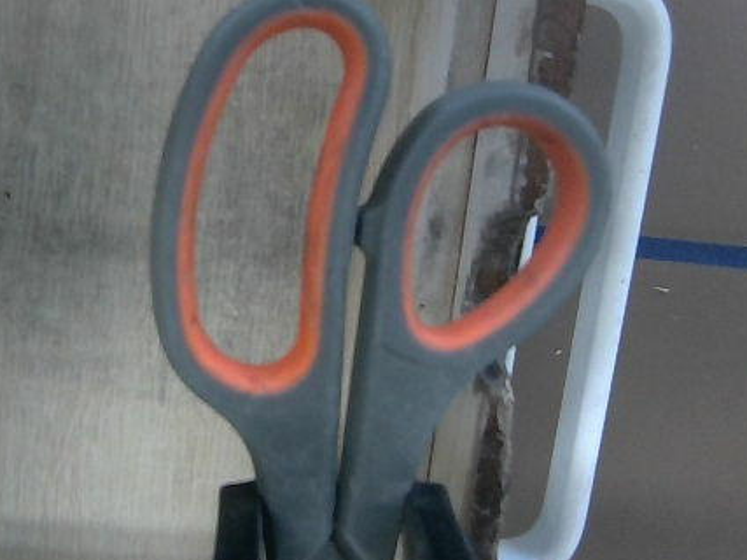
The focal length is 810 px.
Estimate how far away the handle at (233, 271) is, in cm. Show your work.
Actual size ≈ 3.5 cm
Opposite edges: (151, 261), (346, 286)
Apparent size = √((346 - 151)² + (286 - 261)²) = 197 px
Distance = focal length × actual size / apparent size = 810 × 3.5 / 197 = 14.4 cm
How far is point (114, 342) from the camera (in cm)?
24.7
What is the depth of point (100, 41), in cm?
23.4
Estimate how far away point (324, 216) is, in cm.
14.5
